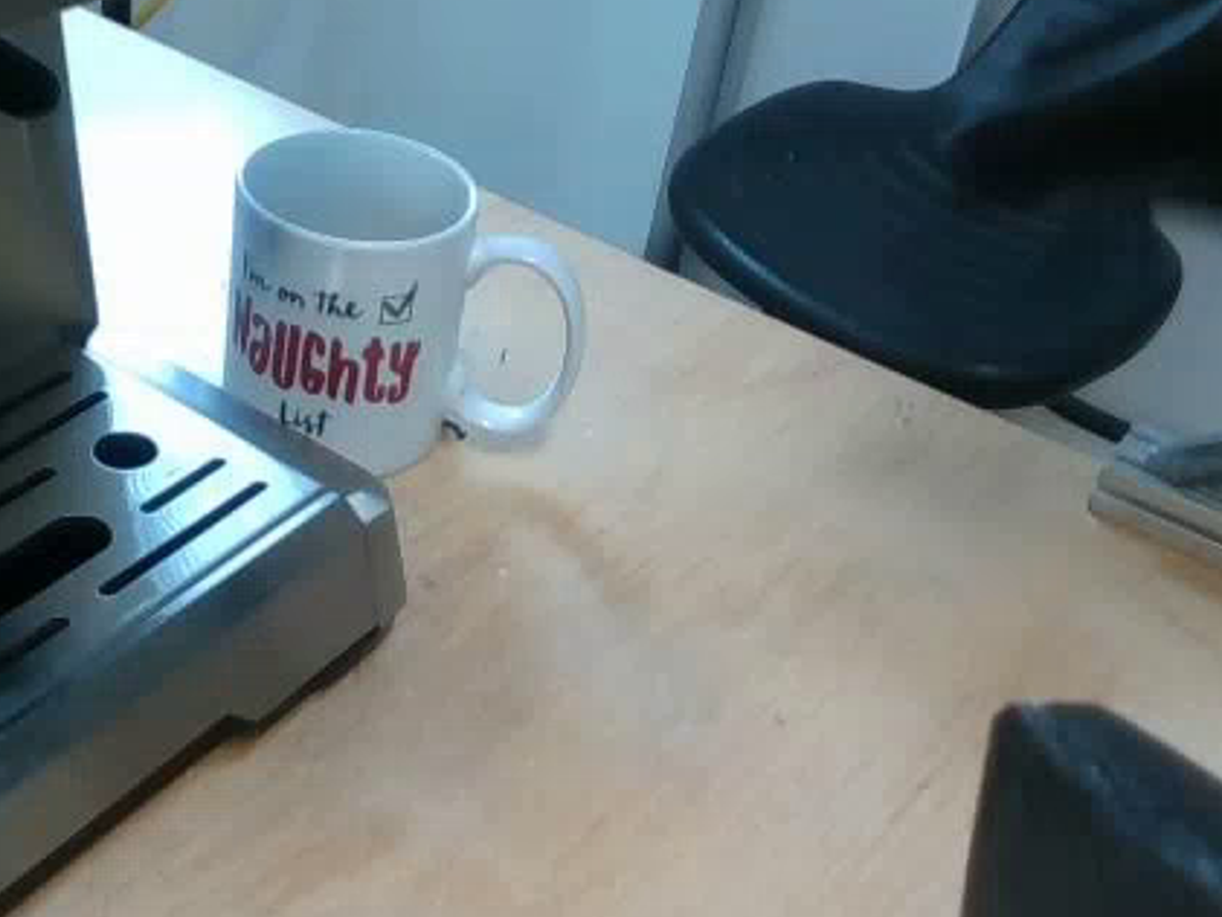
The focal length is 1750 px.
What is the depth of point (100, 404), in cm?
52.7
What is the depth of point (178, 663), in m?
0.451
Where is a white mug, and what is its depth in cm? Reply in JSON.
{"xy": [355, 265], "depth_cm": 54.9}
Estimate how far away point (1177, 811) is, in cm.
9.8
